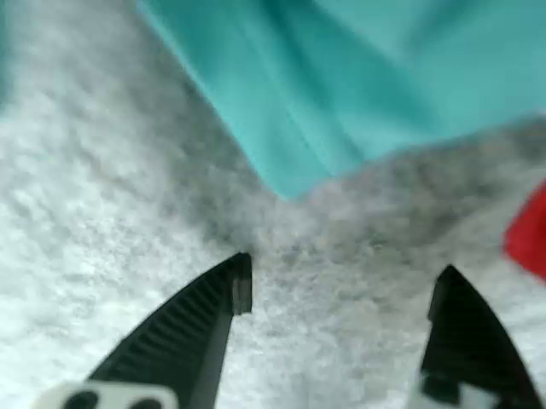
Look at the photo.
depth check: pixel [235, 192] vs the teal shirt at [358, 77], which is farther
Answer: pixel [235, 192]
depth check: pixel [24, 355] vs pixel [111, 175], which is farther
Answer: pixel [24, 355]
depth check: pixel [130, 186] vs pixel [43, 19], which is farther
Answer: pixel [130, 186]
